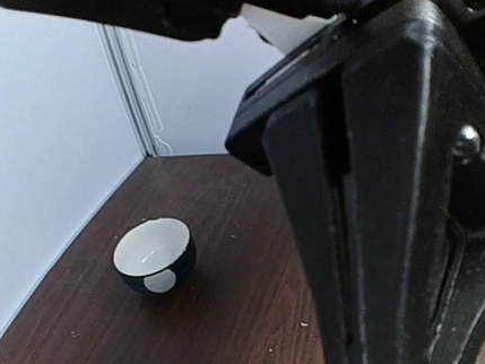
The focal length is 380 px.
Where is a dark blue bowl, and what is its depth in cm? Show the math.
Position in the image: (155, 257)
Opposite edges: (120, 275), (192, 239)
Span in the image = √((192 − 120)² + (275 − 239)²) = 80 px
True span ≈ 10.3 cm
Distance = focal length × true span / span in the image = 380 × 10.3 / 80 = 48.9 cm
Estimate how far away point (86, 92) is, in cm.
66.1
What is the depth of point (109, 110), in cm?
73.1
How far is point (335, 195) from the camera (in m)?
0.073
